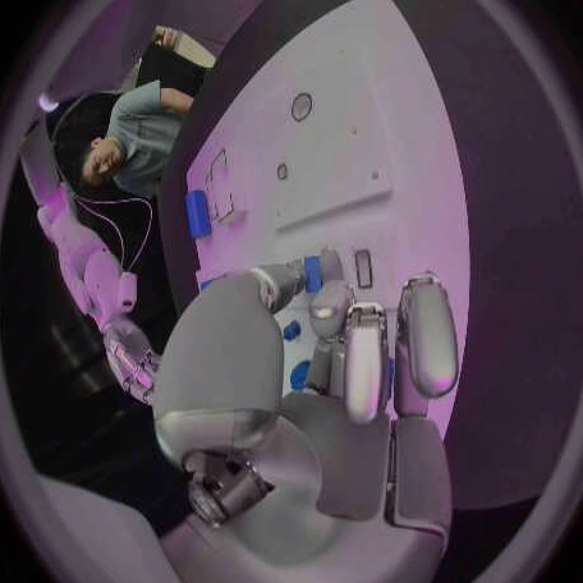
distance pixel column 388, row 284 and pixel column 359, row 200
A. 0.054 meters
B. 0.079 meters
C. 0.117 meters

A

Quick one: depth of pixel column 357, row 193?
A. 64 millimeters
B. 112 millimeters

B

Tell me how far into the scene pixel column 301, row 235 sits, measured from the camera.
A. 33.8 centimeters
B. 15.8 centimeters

B

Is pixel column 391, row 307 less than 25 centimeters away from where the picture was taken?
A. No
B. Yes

B

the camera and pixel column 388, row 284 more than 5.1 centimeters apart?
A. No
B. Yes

B

